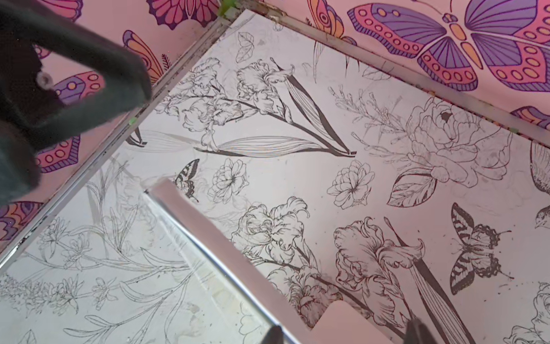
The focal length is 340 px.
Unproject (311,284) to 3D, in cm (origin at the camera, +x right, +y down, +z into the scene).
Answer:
(4.7, 12.4, 41.6)

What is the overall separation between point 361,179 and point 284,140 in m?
0.130

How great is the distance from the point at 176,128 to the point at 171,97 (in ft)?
0.214

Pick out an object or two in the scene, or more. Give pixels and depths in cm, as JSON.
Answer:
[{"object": "narrow rack", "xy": [194, 326], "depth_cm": 45.2}]

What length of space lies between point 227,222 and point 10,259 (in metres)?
0.344

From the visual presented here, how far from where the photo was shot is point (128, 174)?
585mm

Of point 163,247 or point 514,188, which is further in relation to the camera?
point 163,247

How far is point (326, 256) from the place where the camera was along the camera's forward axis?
0.422 m

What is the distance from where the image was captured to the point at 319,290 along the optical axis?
16.15 inches

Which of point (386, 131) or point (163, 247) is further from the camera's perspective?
point (163, 247)

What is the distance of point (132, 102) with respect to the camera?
0.131 meters

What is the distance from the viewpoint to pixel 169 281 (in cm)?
48.8

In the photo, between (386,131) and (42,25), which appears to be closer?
(42,25)

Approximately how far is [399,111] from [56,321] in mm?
526

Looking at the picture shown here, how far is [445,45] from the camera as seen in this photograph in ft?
1.347

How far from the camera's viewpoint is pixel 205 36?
67.0 cm

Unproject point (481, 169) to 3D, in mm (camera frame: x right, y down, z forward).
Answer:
(260, -2, 387)

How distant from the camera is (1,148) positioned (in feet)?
0.287
